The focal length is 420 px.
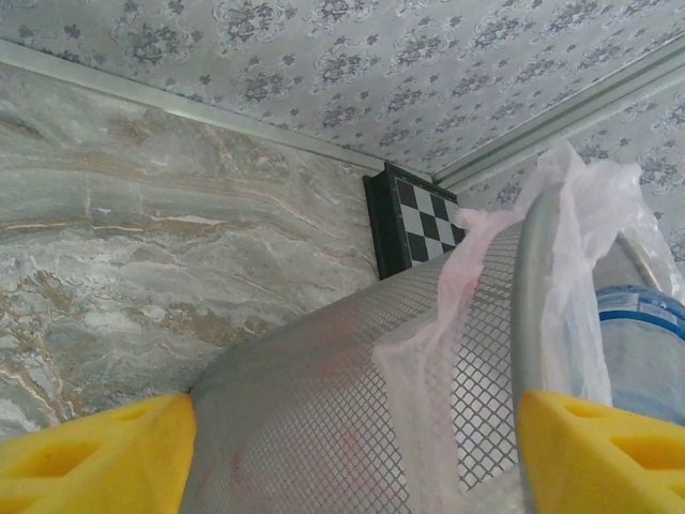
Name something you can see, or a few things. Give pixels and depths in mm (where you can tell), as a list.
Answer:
- mesh wall (322, 419)
- black-and-white checkerboard (417, 220): 571 mm

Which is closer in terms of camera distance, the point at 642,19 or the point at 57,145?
the point at 57,145

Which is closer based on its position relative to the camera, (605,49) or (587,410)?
(587,410)

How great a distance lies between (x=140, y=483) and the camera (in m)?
0.071

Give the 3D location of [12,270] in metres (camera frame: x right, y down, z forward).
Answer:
(-0.218, 0.008, 0.269)

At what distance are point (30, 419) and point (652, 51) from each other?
0.766 metres

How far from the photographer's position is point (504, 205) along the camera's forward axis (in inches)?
28.26

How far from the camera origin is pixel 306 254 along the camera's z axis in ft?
1.514

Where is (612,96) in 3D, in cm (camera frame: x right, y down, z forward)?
(38.0, -23.0, 59.5)

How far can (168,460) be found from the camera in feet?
0.266

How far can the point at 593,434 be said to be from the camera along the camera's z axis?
69 mm

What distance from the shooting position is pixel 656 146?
575 millimetres

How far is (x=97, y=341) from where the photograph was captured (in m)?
0.290

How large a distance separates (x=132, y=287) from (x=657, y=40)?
0.673 meters

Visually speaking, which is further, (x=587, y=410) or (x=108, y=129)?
(x=108, y=129)

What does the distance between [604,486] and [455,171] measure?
736 mm

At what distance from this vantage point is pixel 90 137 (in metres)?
0.335

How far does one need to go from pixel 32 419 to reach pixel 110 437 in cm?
24.6
